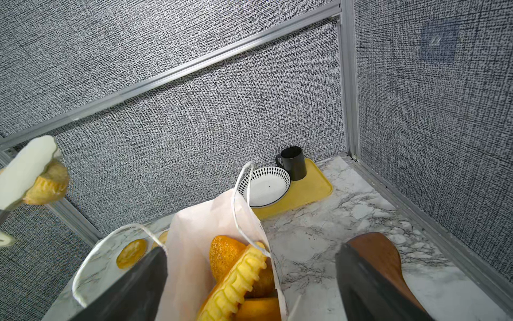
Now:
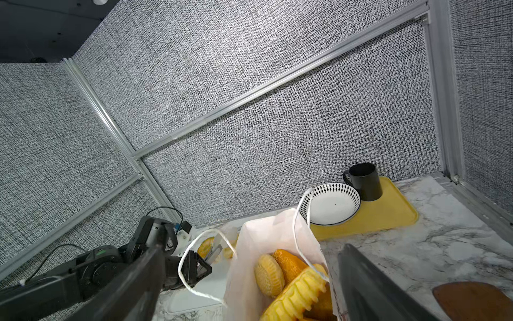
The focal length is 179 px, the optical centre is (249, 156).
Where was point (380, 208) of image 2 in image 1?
[305, 186]
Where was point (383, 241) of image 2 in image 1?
[308, 213]
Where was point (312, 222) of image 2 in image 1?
[250, 204]
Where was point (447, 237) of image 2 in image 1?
[351, 202]
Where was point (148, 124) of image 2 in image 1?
[25, 98]
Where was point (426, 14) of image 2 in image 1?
[339, 16]
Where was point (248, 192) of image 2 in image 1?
[182, 183]
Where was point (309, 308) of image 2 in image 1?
[250, 289]
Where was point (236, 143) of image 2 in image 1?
[165, 127]
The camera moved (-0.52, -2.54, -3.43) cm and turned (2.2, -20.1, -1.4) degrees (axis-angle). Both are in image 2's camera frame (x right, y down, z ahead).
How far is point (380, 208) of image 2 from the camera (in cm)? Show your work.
Match in image 1: (305, 186)
Lens distortion: small
Corrected for the turn = (305, 186) rotated by (-2.2, 20.1, 1.4) degrees = (386, 203)
Disparity in x = 386 - 380 = 6 px, too small to triangulate
Depth ≈ 57.8 cm
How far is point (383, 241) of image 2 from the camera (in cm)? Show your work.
Match in image 1: (308, 213)
Lens distortion: small, but non-square pixels can throw off triangulation
Depth ≈ 49.4 cm
